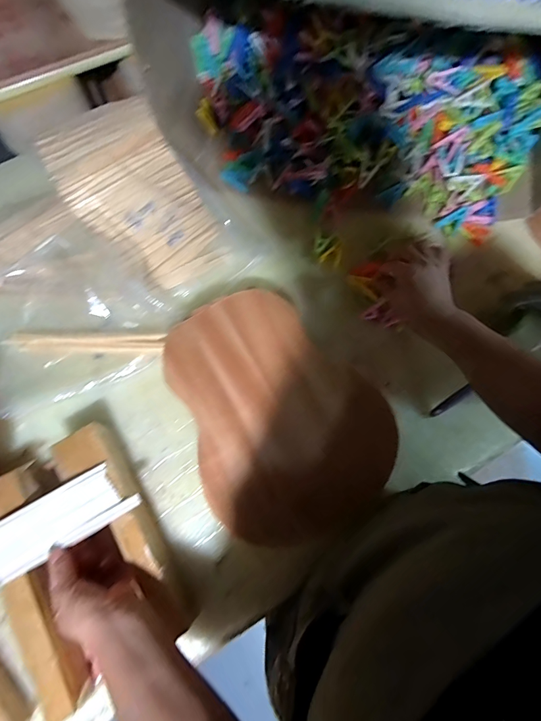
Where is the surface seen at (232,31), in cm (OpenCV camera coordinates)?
(-6.3, -54.5, 62.1)

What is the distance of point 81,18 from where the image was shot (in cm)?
72.9

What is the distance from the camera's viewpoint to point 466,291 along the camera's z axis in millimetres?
606

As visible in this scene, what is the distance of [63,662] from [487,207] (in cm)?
85.6

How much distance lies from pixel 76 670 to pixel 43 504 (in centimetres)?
18.8

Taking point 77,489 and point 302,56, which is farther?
point 302,56

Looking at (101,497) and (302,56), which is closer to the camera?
(101,497)

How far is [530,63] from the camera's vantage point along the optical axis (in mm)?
578

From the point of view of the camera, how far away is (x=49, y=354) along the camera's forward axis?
0.56 metres

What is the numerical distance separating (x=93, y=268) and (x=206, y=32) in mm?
431

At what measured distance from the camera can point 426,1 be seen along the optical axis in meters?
0.38

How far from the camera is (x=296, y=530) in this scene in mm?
446

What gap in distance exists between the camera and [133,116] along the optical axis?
55.5cm

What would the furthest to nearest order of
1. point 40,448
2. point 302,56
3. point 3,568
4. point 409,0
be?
1. point 302,56
2. point 40,448
3. point 3,568
4. point 409,0

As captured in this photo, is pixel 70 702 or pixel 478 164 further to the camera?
pixel 478 164

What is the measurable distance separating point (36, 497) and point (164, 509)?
6.17 inches

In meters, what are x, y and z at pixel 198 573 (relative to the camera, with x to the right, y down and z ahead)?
(-0.093, 0.274, 0.483)

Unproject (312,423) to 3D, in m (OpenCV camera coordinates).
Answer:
(0.054, 0.081, 0.481)

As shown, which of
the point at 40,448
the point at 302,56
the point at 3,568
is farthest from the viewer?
the point at 302,56

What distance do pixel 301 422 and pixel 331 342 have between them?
6.16 inches

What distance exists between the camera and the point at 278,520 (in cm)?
44.8

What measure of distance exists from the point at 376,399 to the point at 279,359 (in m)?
0.14

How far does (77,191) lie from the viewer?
0.55 m
